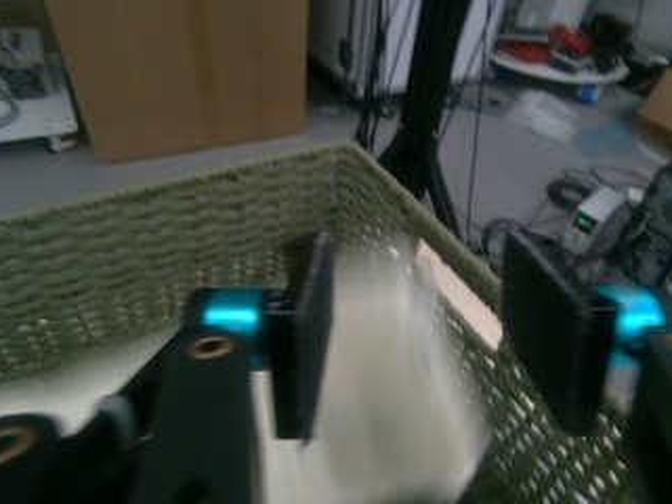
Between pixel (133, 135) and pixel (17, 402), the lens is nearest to pixel (17, 402).
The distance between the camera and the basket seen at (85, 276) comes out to 278 millimetres.
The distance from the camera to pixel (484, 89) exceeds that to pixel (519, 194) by 662 millimetres.
